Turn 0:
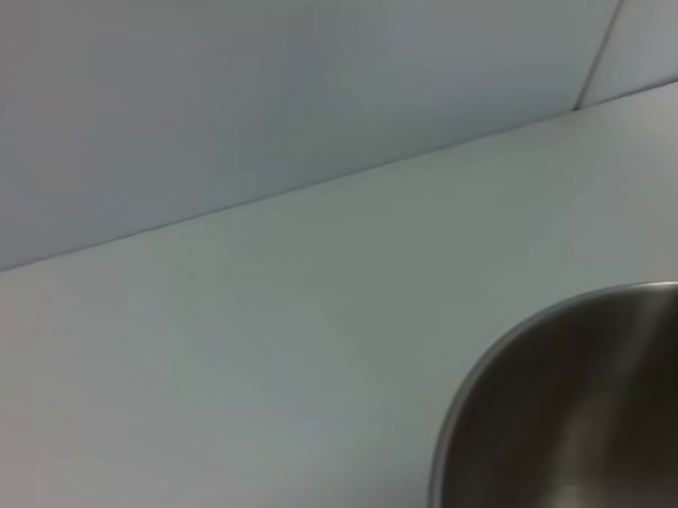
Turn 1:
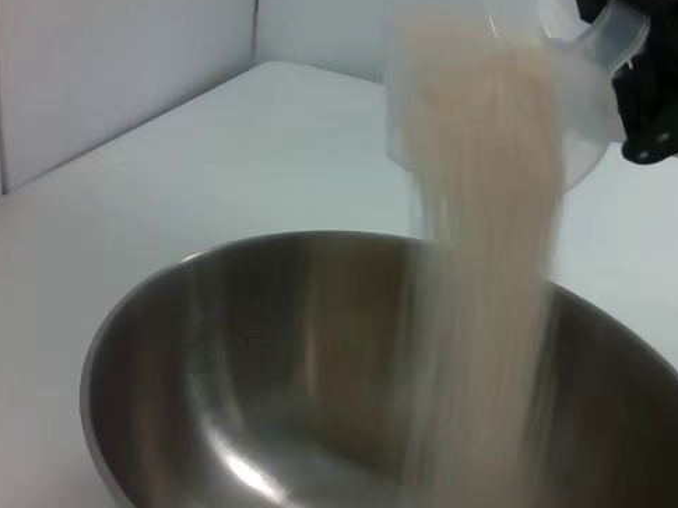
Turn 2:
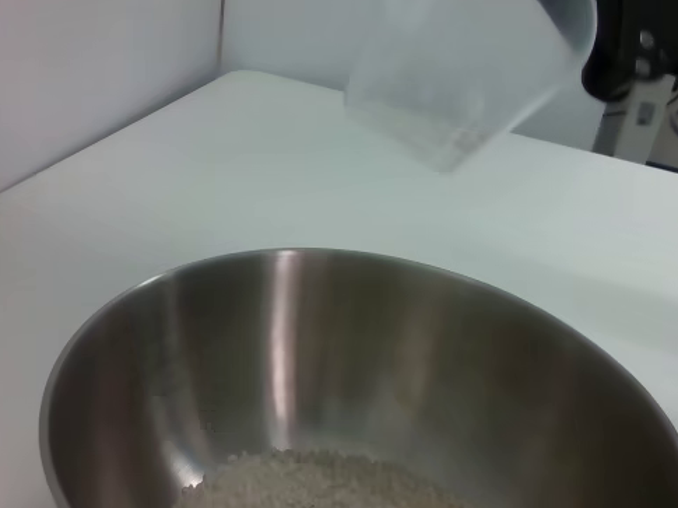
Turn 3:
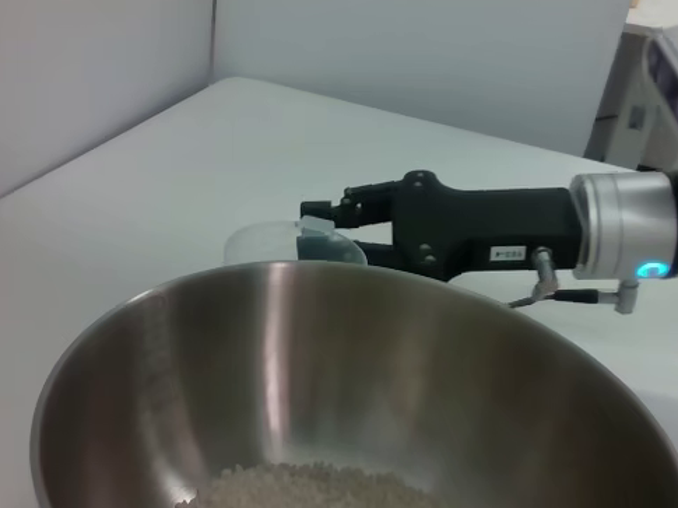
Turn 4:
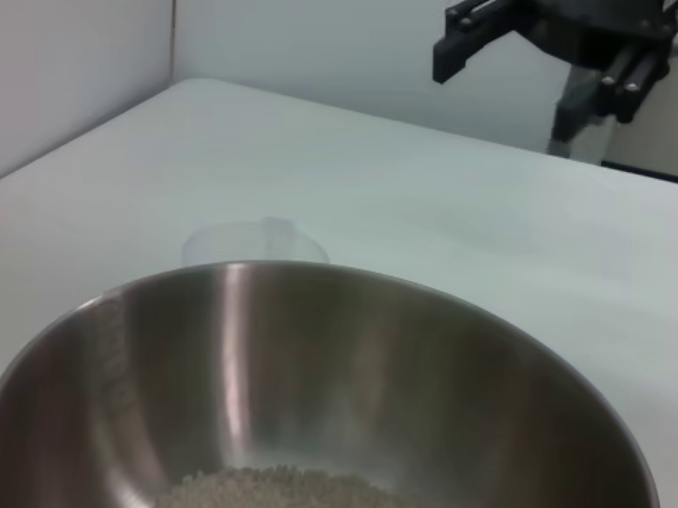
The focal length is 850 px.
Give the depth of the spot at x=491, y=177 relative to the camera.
72.5 cm

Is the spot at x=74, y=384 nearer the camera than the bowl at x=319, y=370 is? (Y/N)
Y

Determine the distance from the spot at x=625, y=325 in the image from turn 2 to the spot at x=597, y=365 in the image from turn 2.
21.0 cm

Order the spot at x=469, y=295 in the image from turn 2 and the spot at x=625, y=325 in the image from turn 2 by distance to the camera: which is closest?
the spot at x=469, y=295 in the image from turn 2

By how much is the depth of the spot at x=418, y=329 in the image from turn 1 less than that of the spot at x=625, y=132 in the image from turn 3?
126.1 cm

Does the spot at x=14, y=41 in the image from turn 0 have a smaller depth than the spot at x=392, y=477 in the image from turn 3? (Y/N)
Y

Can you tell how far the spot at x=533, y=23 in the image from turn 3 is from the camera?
79.7 cm

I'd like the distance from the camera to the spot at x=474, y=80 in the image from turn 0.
45.3 cm

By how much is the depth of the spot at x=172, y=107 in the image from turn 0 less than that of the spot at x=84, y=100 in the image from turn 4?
35.1 cm

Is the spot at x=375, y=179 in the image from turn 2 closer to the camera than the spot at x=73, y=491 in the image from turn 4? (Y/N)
N

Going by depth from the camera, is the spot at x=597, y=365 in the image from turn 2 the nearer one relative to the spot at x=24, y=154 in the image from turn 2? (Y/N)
Y

